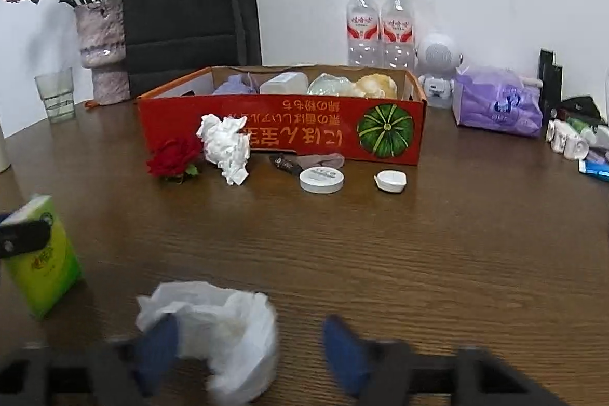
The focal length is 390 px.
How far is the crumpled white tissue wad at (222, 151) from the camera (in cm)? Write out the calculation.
Physical size: about 5.7 cm
Edge pixels: (221, 174), (225, 117)
Apparent size = sqrt((225 - 221)^2 + (174 - 117)^2) = 57 px
Distance = focal length * physical size / apparent size = 390 * 5.7 / 57 = 39.0 cm
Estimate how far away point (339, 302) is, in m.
0.219
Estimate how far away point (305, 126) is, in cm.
38.4
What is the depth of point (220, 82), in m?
0.606
